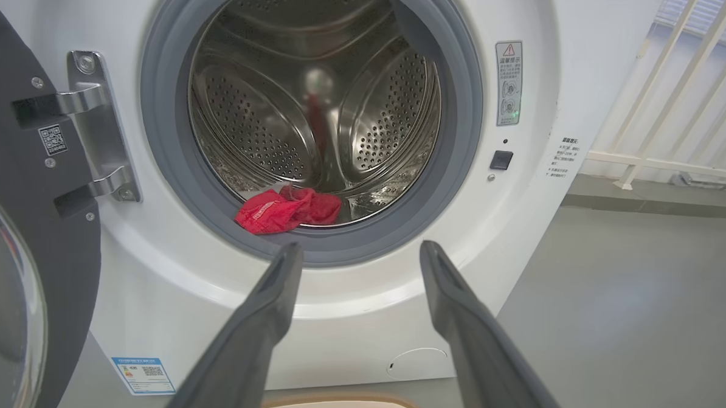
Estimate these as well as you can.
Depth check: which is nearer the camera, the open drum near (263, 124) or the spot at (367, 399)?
spot at (367, 399)

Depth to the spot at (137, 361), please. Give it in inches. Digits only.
16.3

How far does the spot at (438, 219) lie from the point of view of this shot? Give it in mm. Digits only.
376

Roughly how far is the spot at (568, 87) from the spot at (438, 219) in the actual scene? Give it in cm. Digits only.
19.3

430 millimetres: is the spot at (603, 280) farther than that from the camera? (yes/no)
yes

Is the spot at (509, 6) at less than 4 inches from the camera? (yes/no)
no

